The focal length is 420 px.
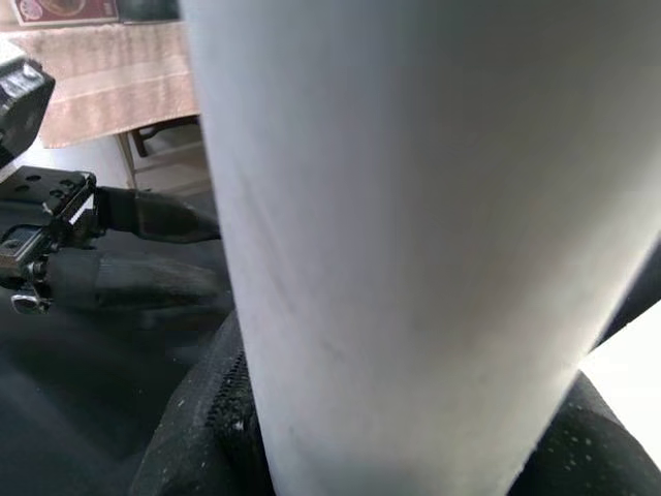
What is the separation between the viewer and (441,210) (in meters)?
0.044

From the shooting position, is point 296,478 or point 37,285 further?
point 37,285

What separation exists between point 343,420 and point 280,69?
0.152 feet

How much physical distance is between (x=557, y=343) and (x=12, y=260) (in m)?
0.196

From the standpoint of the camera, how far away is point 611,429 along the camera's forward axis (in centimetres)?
6.2

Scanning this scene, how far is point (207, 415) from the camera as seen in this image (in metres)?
0.061

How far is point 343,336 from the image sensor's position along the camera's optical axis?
0.173 ft

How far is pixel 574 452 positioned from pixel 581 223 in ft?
0.127

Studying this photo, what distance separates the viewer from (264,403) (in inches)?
2.43

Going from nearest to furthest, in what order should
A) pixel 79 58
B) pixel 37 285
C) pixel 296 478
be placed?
pixel 296 478, pixel 37 285, pixel 79 58

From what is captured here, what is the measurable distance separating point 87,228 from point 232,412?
0.194m

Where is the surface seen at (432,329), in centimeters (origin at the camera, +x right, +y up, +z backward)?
(1.2, -1.0, -5.0)

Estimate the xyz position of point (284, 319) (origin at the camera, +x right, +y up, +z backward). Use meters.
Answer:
(-0.006, -0.010, -0.055)

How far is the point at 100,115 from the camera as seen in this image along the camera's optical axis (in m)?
0.864

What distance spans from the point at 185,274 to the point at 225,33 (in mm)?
164

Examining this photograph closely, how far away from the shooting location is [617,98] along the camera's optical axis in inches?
1.52

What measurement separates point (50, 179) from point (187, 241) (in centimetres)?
7.6

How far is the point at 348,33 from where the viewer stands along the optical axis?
0.038 m

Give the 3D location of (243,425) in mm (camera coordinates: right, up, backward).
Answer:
(-13, -27, -62)

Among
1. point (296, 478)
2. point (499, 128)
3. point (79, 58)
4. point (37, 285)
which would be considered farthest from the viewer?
point (79, 58)

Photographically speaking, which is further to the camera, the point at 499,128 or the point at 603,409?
the point at 603,409

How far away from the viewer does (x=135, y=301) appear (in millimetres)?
185

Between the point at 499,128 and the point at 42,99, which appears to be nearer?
the point at 499,128
